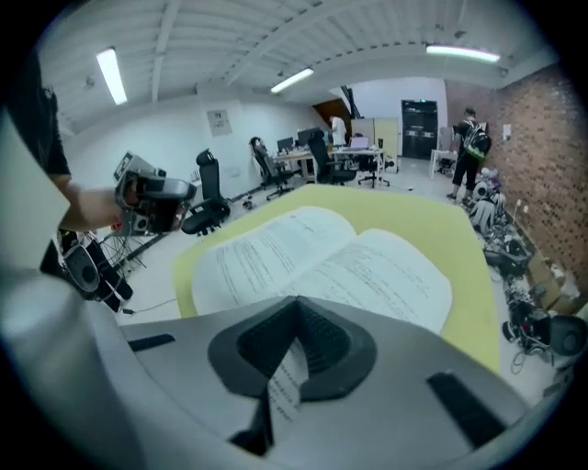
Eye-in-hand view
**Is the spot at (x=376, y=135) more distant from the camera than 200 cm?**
Yep.

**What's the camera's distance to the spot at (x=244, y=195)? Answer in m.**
About 3.56 m.

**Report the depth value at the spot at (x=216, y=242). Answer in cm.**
About 35 cm.

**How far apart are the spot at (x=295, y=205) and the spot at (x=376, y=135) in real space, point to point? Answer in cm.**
About 612 cm.

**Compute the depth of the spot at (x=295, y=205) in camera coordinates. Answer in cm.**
About 45 cm.

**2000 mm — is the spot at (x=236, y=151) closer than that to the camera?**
Nope.

